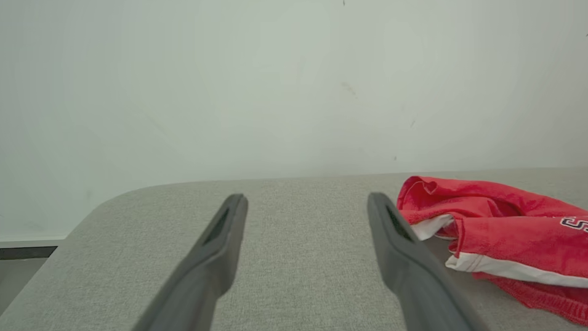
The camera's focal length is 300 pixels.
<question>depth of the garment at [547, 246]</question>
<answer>About 21.6 cm</answer>
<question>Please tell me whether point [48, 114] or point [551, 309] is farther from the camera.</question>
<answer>Point [48, 114]</answer>
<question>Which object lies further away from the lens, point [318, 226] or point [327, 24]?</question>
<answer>Point [327, 24]</answer>
